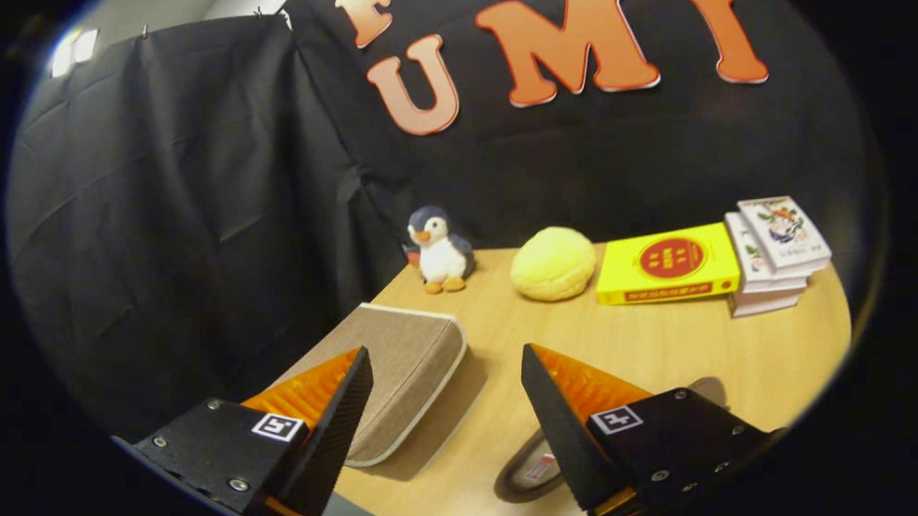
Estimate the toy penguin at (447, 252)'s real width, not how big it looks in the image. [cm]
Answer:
Close to 11.8 centimeters.
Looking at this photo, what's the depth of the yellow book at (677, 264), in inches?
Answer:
Close to 17.4 inches.
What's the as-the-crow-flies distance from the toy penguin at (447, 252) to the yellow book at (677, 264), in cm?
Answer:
It's about 50.9 centimeters.
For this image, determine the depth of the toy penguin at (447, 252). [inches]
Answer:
28.2 inches, roughly.
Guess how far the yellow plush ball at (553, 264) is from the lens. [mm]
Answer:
541 millimeters.
